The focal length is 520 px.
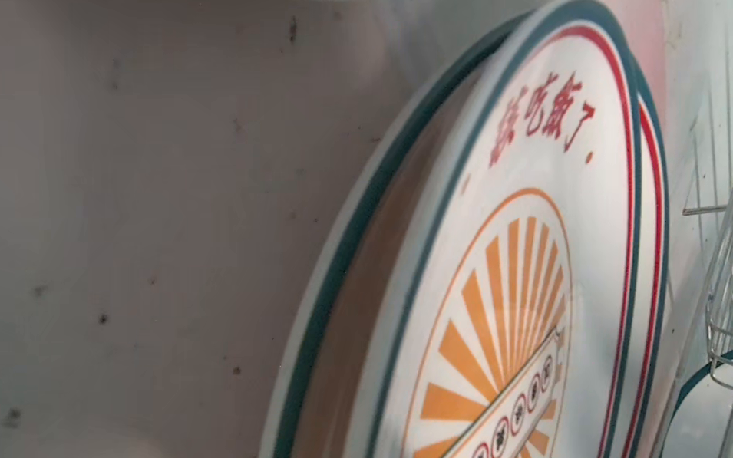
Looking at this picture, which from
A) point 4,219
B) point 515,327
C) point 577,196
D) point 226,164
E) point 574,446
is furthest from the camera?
point 574,446

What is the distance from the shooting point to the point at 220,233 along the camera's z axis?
0.291 ft

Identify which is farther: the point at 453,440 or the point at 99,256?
the point at 453,440

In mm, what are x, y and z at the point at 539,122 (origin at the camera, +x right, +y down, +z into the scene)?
(44, -24, 133)

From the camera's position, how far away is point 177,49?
0.270ft

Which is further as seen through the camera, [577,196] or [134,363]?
[577,196]

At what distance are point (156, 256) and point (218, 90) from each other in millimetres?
27

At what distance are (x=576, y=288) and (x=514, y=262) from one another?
51mm

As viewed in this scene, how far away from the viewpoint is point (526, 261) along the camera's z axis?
0.143m

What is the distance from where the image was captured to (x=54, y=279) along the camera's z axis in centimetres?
7.2

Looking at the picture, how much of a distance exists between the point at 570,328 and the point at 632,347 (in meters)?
0.070

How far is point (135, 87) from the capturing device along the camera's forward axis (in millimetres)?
78

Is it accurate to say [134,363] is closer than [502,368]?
Yes

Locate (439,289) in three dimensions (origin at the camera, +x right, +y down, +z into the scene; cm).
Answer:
(1.5, 1.3, 10.6)

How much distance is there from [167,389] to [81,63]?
0.151ft

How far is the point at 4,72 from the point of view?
0.221ft

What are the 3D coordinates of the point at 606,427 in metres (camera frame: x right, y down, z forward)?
(0.107, 0.083, 0.215)

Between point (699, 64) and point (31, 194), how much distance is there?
0.325 m

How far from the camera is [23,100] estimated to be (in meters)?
0.069

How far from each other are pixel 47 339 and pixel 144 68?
0.038m

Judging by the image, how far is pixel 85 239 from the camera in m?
0.074

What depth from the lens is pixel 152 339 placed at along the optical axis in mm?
82

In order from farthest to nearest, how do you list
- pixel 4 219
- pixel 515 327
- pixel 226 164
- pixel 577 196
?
pixel 577 196, pixel 515 327, pixel 226 164, pixel 4 219
